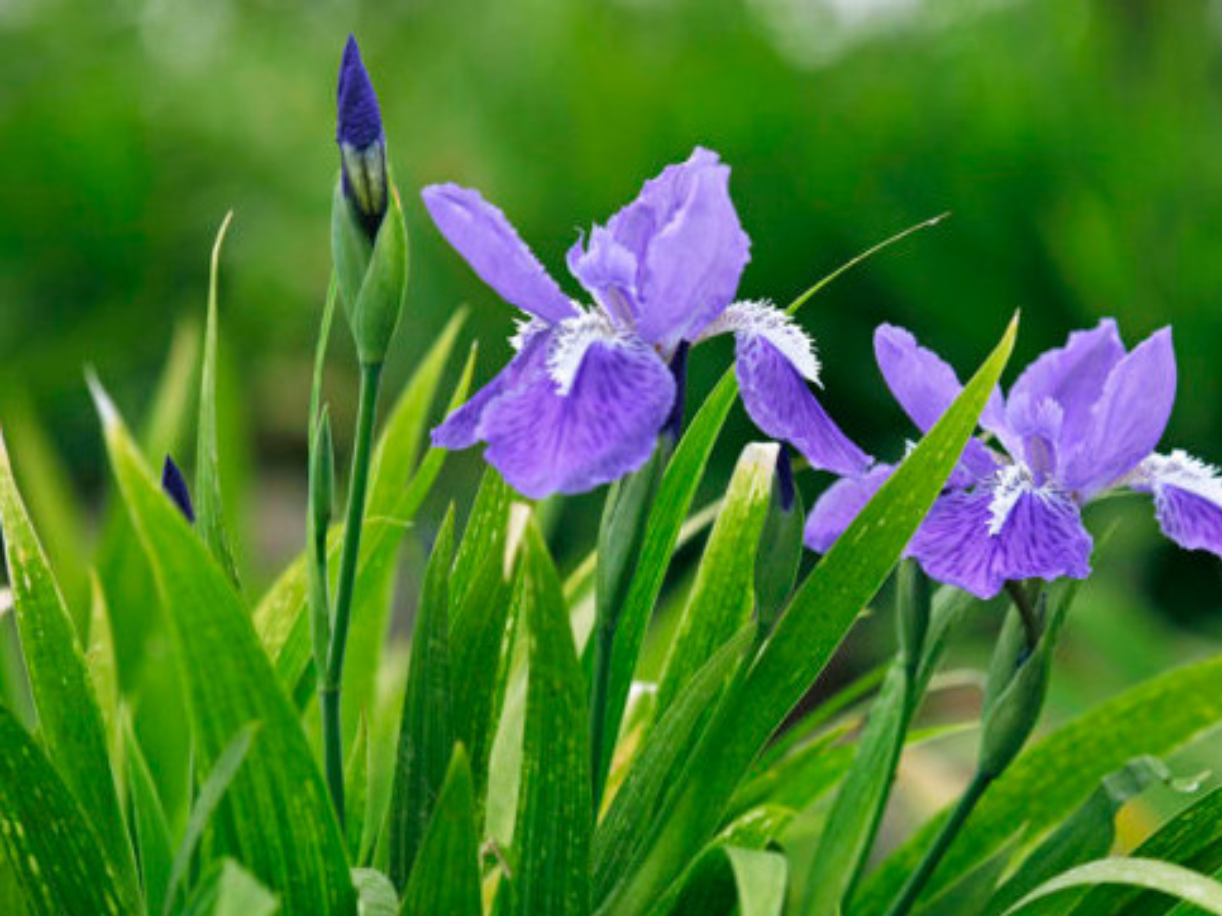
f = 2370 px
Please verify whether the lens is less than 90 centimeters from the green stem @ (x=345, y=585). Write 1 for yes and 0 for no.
1

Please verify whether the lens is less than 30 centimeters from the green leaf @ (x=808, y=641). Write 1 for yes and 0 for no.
0

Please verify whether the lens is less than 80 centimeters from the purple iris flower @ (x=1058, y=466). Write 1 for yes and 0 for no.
1

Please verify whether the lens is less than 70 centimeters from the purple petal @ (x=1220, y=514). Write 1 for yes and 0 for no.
1

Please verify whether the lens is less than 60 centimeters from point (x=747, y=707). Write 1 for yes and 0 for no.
1

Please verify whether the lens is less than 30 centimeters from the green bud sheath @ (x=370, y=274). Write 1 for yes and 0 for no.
0

